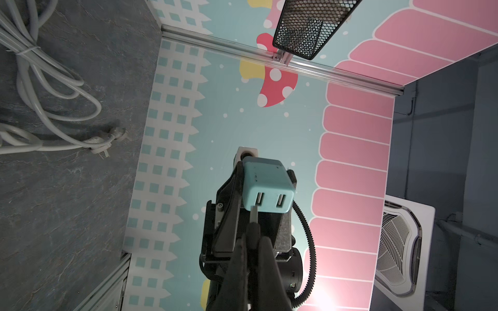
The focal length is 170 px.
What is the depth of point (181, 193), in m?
0.620
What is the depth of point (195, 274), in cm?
61.6
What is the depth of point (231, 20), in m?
0.538
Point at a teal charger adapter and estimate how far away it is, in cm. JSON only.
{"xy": [268, 190], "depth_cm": 14.1}
